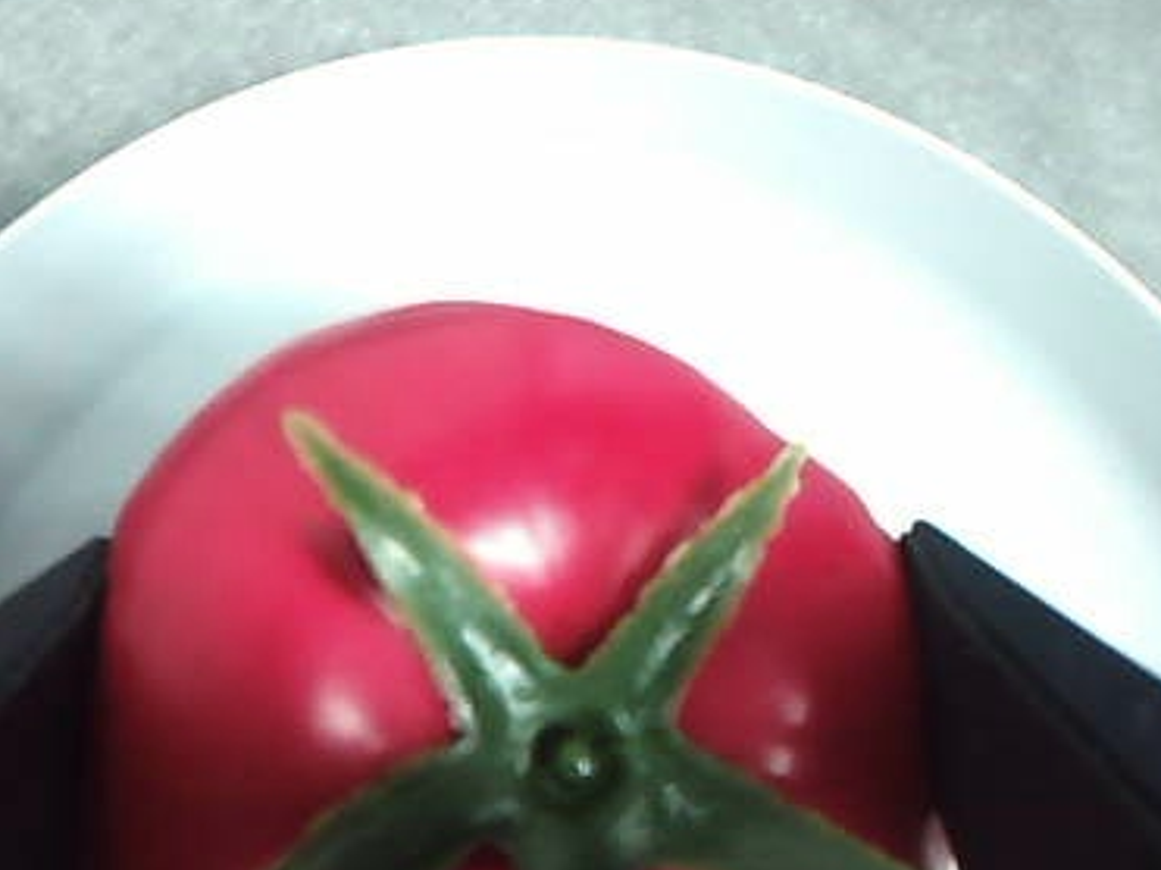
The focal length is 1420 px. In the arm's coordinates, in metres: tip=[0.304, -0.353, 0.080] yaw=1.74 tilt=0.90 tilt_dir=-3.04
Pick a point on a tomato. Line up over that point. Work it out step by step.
Tomato: pixel (496, 542)
Going straight down, the gripper lands at: (529, 571)
Offset right in the image ≈ -0.003 m
Offset up in the image ≈ 0.000 m
Image right, in the arm's axes = (cos(yaw), sin(yaw)) = (cos(1.74), sin(1.74)) = (-0.168, 0.986)
Image up, in the arm's axes = (-sin(yaw), cos(yaw)) = (-0.986, -0.168)
Move = offset right * image right + offset up * image up = -0.003 * (-0.168, 0.986) + 0.000 * (-0.986, -0.168) = (0.001, -0.003) m
Target = tip + move = (0.304, -0.353) + (0.001, -0.003) = (0.305, -0.356) m
Distance to move = sqrt(0.001^2 + (-0.003)^2) = 0.003 m
Already lined up (within 0.02 m)? 0.003 < 0.02, so yes
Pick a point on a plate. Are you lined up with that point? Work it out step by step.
Plate: pixel (743, 195)
Going straight down, the gripper lands at: (529, 571)
Offset right in the image ≈ 0.035 m
Offset up in the image ≈ 0.067 m
Image right, in the arm's axes = (cos(yaw), sin(yaw)) = (cos(1.74), sin(1.74)) = (-0.168, 0.986)
Image up, in the arm's axes = (-sin(yaw), cos(yaw)) = (-0.986, -0.168)
Move = offset right * image right + offset up * image up = 0.035 * (-0.168, 0.986) + 0.067 * (-0.986, -0.168) = (-0.072, 0.023) m
Target = tip + move = (0.304, -0.353) + (-0.072, 0.023) = (0.232, -0.330) m
Distance to move = sqrt((-0.072)^2 + 0.023^2) = 0.076 m
Lined up (within 0.02 m)? 0.076 >= 0.02, so no
